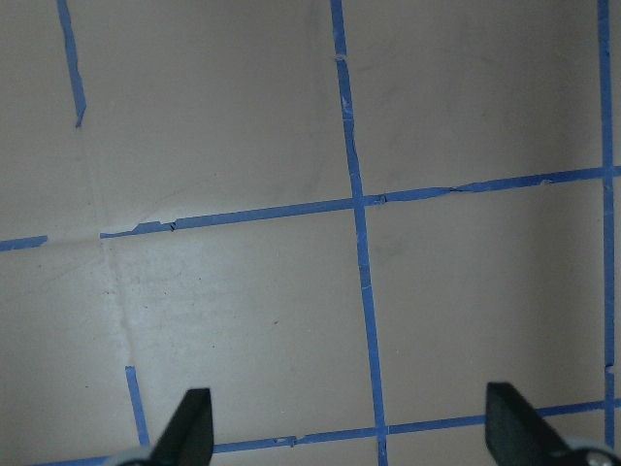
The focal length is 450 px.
In camera coordinates, the spot at pixel (3, 76) has a depth of 40.6 cm.
The distance from the spot at pixel (579, 437) to the spot at pixel (118, 222) is 52.5 cm.
The camera sees the spot at pixel (278, 89) at a depth of 40.9 cm.
Of the spot at pixel (118, 222) and the spot at pixel (212, 430), the one with the larger depth is the spot at pixel (118, 222).
Taking depth into account, the spot at pixel (212, 430) and the spot at pixel (409, 361) are 34.7 cm apart.
The spot at pixel (558, 294) has a depth from the camera of 44.8 cm.
The distance between the camera and the spot at pixel (409, 361) comes out to 46.0 cm.
The depth of the spot at pixel (579, 437) is 47.7 cm.
